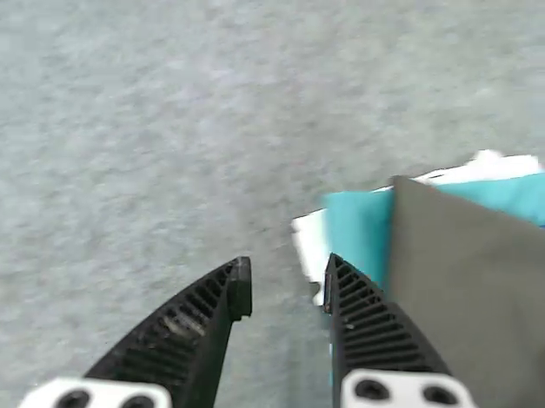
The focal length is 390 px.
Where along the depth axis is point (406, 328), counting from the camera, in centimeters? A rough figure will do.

9 centimeters

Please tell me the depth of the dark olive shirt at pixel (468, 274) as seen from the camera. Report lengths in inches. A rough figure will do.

7 inches

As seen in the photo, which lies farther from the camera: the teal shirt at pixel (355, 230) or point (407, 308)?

The teal shirt at pixel (355, 230)

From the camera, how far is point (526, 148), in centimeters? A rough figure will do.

30 centimeters

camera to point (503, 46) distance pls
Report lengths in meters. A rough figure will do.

0.32 meters

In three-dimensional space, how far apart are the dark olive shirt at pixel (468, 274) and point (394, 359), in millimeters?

114 millimeters

